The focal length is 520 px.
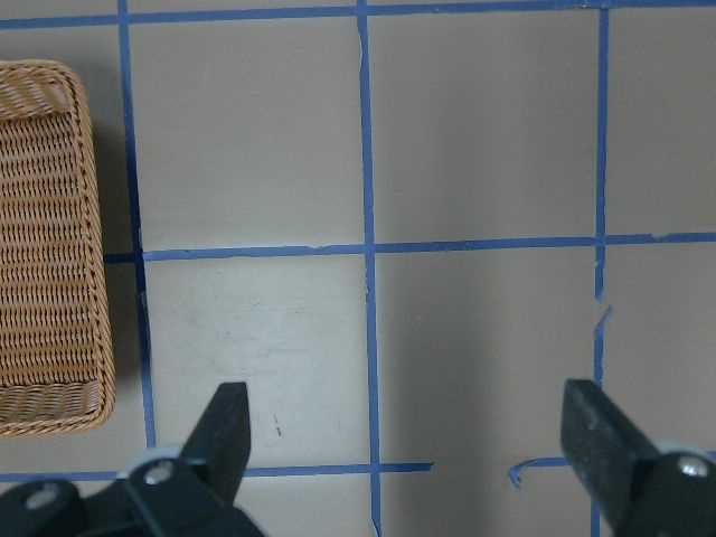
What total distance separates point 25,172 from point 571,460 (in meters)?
0.567

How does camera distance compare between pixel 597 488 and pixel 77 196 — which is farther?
pixel 77 196

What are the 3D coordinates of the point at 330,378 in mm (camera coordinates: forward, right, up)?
(551, -38, -118)

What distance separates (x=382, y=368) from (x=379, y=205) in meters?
0.171

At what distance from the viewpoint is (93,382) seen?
20.95 inches

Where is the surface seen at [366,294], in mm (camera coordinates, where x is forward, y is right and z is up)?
(543, -1, -29)

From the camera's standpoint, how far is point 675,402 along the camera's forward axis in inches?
21.92

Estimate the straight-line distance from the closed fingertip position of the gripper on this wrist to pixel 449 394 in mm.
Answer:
413

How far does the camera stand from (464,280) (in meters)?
0.543

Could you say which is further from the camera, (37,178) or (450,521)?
(450,521)

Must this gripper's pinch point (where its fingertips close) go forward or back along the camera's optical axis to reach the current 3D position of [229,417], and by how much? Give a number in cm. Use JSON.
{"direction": "back", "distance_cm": 3.4}

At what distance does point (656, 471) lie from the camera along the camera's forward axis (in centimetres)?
10.0

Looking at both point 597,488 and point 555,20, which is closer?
point 597,488

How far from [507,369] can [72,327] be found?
17.74 inches

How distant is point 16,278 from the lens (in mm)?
527

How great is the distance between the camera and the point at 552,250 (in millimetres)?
541

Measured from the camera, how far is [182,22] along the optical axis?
51.8 centimetres

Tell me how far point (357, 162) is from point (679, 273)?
35.4 cm

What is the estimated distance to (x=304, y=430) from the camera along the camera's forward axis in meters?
0.556

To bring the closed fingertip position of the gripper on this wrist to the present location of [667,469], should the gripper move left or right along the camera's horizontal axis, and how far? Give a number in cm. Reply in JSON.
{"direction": "right", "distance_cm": 4.5}

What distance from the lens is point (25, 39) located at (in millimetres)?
518

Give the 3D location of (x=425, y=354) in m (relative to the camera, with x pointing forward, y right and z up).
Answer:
(0.549, 0.061, -0.092)

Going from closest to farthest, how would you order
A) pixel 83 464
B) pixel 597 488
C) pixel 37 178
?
pixel 597 488, pixel 37 178, pixel 83 464

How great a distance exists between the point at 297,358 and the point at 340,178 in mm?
192

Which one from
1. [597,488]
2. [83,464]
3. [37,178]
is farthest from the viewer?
[83,464]

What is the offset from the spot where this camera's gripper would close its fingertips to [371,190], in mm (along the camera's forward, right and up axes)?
(375, -6, 116)

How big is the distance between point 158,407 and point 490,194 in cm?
41.3
